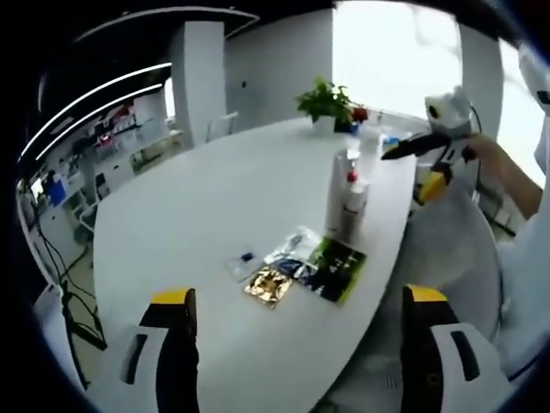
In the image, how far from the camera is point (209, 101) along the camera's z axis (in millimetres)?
2135

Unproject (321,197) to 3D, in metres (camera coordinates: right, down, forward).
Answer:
(0.078, -0.040, 0.489)

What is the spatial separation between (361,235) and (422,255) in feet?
0.47

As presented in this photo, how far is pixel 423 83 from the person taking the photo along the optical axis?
51.23 inches

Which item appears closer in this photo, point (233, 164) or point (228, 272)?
point (228, 272)

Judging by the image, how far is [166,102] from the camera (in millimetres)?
3494

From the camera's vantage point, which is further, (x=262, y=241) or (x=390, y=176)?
(x=390, y=176)

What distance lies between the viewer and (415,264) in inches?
11.40

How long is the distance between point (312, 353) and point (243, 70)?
3.43 metres

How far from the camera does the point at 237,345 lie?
7.86 inches

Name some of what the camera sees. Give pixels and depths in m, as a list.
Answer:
- potted plant [326, 103]: 0.915 m

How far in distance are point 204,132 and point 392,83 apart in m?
2.67

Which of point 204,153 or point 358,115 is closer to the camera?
point 204,153

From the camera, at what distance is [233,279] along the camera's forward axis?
29.3cm

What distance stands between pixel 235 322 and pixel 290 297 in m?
0.10

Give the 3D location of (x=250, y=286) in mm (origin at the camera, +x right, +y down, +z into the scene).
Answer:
(-71, 125, 281)

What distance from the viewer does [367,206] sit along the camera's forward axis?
451 millimetres

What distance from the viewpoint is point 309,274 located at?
298mm
